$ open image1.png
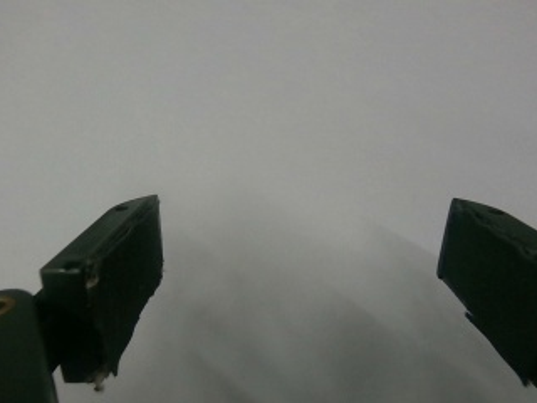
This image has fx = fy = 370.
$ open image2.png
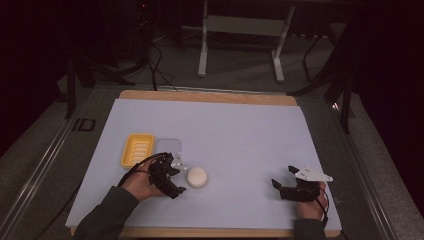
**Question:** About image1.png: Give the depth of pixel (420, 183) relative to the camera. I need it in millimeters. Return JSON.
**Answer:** {"value_mm": 168}

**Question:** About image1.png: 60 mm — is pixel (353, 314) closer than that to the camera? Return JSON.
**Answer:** {"value": false}

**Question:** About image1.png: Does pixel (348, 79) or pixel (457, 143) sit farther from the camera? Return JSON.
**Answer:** {"value": "pixel (348, 79)"}

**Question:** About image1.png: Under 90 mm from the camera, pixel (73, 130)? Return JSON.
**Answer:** {"value": false}

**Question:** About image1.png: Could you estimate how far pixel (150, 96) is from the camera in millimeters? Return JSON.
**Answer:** {"value_mm": 194}

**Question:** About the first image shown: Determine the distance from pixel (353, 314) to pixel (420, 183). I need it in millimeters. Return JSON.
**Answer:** {"value_mm": 74}

